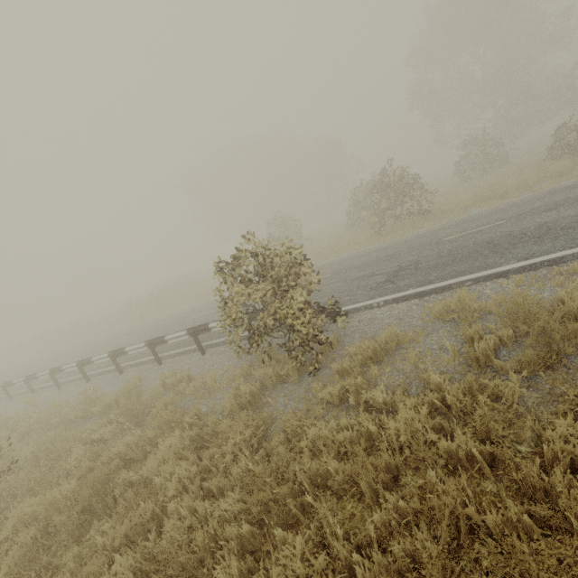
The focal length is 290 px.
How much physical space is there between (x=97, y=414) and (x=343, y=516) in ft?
24.6

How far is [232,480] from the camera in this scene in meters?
3.75

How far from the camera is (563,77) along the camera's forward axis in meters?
28.6

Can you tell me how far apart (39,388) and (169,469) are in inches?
543

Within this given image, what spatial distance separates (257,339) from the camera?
5164 mm

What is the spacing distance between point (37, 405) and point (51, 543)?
930 cm

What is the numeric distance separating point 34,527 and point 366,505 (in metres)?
5.20

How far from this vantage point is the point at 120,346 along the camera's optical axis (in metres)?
14.6

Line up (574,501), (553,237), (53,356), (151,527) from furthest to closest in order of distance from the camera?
(53,356) > (553,237) > (151,527) > (574,501)

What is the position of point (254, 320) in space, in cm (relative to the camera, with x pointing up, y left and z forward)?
(-91, 102, 844)

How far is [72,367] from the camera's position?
1195cm

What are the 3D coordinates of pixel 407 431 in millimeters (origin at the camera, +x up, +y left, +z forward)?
(-1634, -1364, 3320)

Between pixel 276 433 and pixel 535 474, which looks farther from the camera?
pixel 276 433

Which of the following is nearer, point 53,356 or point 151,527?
point 151,527

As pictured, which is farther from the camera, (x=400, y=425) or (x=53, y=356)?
(x=53, y=356)

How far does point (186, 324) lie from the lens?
1327 centimetres

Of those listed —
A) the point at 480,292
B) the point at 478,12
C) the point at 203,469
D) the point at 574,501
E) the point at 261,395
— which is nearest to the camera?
the point at 574,501

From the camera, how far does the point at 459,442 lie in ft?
9.95

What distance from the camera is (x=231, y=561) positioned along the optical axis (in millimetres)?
2758
